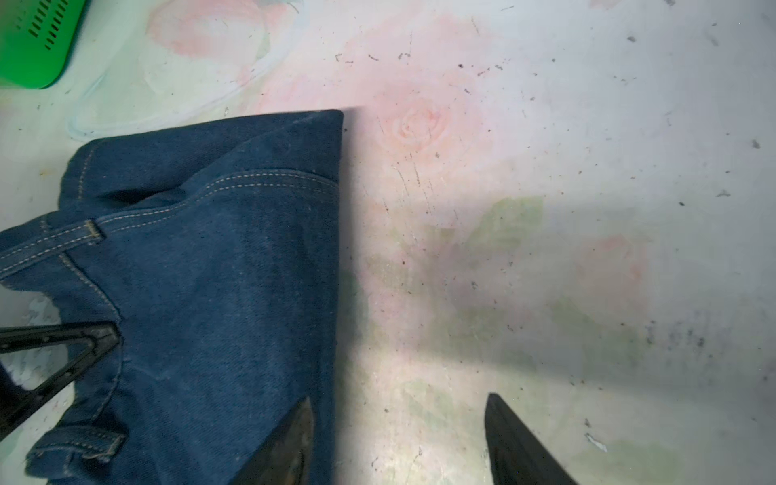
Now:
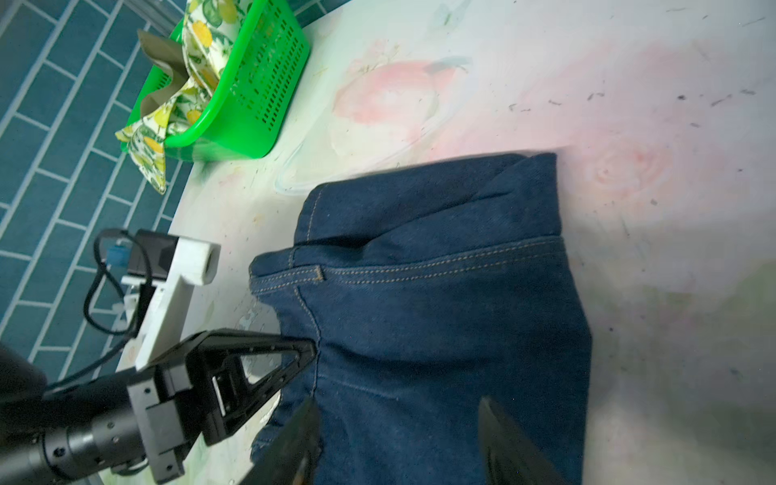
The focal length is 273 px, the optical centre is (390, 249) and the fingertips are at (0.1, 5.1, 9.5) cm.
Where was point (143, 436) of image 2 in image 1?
out of view
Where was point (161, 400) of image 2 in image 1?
out of view
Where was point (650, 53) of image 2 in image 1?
[443, 22]
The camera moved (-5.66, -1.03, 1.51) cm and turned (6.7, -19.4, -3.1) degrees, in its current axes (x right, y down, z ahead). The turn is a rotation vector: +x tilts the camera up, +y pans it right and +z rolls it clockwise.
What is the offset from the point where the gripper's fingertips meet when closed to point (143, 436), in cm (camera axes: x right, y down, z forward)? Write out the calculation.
Match in image 1: out of view, so can't triangulate
Depth by eye ≈ 15.2 cm
Right of the camera ≈ -13.9 cm
Down from the camera ≈ 9.7 cm
From the fingertips = (right, down, depth) − fingertips = (-13.9, 9.7, 15.2) − (0.1, 5.1, 9.5) = (-14.0, 4.6, 5.7) cm
Would closing now pinch that exact spot? no
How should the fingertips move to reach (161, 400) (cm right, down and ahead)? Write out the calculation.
Match in image 1: out of view, so can't triangulate
Depth by eye ≈ 15.5 cm
Right of the camera ≈ -13.1 cm
Down from the camera ≈ 8.0 cm
From the fingertips = (right, down, depth) − fingertips = (-13.1, 8.0, 15.5) − (0.1, 5.1, 9.5) = (-13.2, 2.9, 6.0) cm
Would closing now pinch that exact spot? no
